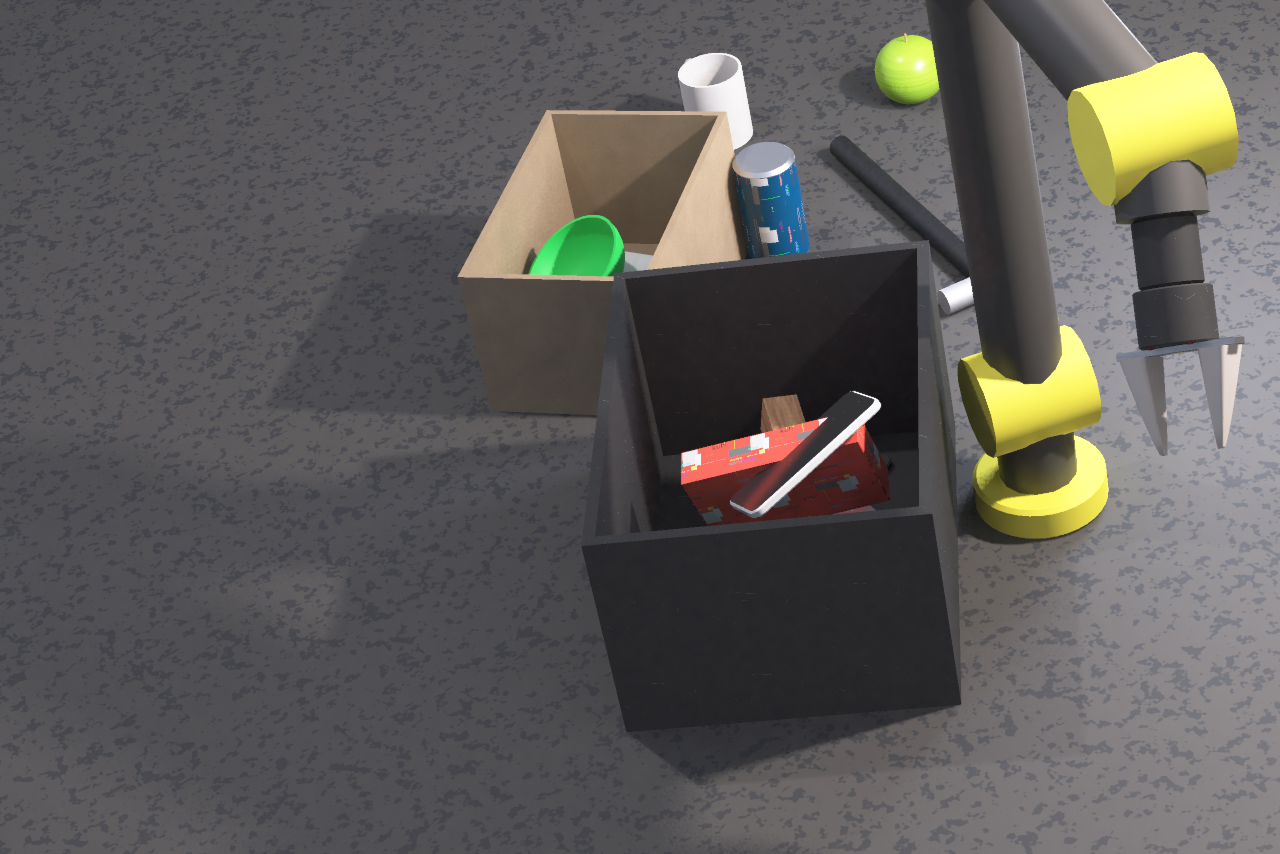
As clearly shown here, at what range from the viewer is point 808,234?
3.393m

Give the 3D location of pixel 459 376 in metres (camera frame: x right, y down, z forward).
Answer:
(-0.188, -0.053, 3.299)

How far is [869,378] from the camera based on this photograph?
3.053m

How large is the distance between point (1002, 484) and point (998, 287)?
23.2 centimetres

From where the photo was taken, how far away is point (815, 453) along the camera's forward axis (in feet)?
9.133

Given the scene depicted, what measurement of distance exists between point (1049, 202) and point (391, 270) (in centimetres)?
72.1

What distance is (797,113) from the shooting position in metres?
3.586

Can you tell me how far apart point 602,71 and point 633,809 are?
4.066 feet

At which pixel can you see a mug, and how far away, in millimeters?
[718,91], 3501 millimeters

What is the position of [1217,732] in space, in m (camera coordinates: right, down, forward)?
(0.493, 0.261, 2.699)

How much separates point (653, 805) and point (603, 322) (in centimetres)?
57.5

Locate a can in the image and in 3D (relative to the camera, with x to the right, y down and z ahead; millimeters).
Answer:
(770, 200), at (136, -236, 3296)

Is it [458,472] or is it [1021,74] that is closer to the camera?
[1021,74]

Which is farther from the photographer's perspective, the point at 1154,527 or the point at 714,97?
the point at 714,97

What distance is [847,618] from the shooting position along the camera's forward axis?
2727 mm

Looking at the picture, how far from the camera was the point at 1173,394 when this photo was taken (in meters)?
3.070

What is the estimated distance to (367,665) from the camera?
9.716ft

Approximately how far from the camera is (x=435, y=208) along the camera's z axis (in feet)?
11.685

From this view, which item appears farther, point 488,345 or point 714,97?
point 714,97
